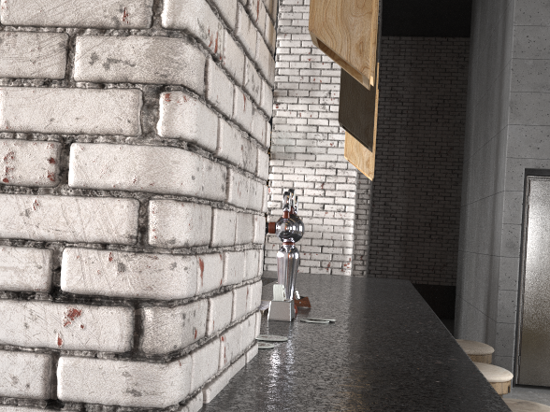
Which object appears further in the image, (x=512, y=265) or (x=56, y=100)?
(x=512, y=265)

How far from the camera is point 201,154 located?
3.82ft

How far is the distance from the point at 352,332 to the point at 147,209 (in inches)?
53.6

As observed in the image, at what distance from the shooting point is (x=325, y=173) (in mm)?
8081

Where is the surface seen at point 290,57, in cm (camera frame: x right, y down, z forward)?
(15, -145, 817)

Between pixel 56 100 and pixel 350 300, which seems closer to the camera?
pixel 56 100

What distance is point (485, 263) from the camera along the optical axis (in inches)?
350

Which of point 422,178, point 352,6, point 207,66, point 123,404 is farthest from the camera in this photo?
point 422,178

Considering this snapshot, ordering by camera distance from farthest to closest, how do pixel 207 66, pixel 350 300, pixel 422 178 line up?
pixel 422 178 > pixel 350 300 > pixel 207 66

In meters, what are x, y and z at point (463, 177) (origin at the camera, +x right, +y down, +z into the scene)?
(2.66, -0.41, 11.81)

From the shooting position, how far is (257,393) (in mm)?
1345

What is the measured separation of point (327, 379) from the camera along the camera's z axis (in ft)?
4.98

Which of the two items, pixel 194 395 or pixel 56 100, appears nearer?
pixel 56 100

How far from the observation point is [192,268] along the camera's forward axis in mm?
1097

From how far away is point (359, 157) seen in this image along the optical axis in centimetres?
361

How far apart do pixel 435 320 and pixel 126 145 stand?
1944mm

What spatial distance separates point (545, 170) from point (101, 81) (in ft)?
24.5

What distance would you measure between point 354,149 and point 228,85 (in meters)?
2.35

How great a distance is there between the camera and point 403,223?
14852mm

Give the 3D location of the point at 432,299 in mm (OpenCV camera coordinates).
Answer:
(2783, 1655, 14694)

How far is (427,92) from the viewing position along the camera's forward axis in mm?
14893

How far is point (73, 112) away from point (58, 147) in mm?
48

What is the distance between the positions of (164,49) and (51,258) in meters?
0.30
